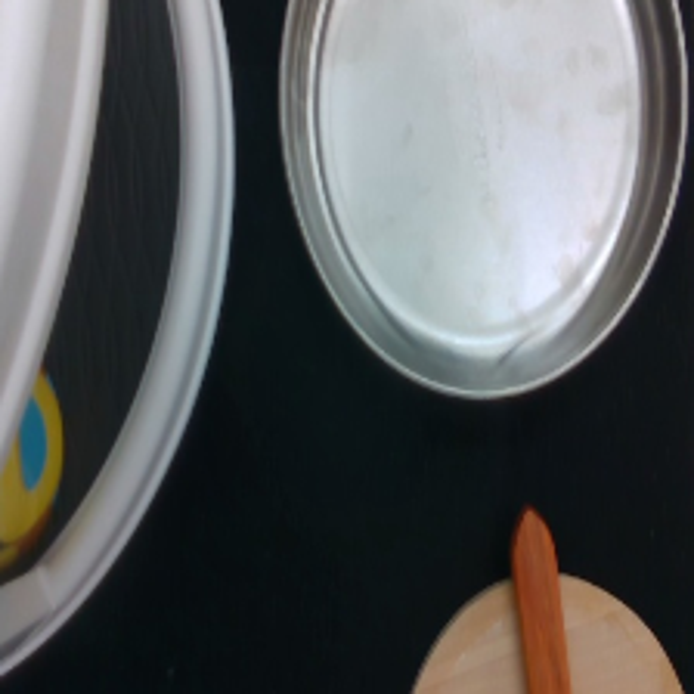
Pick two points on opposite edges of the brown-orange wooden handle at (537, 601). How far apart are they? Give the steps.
Physical span ≈ 1.7 cm
Opposite edges: (515, 604), (558, 599)
Span in pixels = sqrt((558 - 515)^2 + (604 - 599)^2) = 43 px
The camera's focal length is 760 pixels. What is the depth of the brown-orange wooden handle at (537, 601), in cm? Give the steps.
Depth = focal length * physical span / span in pixels = 760 * 1.7 / 43 = 30.0 cm
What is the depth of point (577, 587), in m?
0.317
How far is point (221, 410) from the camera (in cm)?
32.1
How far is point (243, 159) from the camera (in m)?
0.324
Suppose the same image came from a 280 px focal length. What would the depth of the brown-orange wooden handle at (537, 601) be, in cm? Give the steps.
Depth = focal length * physical span / span in pixels = 280 * 1.7 / 43 = 11.1 cm
